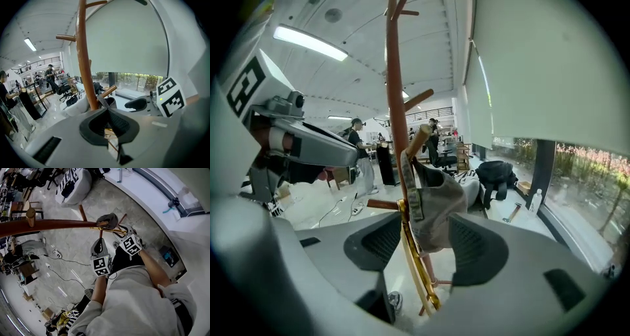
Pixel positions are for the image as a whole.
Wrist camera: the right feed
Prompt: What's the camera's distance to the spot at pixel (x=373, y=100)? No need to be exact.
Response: Roughly 3.4 m

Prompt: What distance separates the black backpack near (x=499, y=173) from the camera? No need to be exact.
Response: Roughly 0.8 m

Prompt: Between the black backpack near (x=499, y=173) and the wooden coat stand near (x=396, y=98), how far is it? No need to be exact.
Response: Roughly 1.0 m

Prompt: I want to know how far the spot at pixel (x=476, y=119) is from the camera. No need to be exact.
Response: Roughly 1.9 m

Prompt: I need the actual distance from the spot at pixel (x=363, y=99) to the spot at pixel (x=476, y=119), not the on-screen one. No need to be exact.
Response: Roughly 4.0 m

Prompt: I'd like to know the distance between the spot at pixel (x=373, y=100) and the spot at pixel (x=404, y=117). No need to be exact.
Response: Roughly 4.6 m

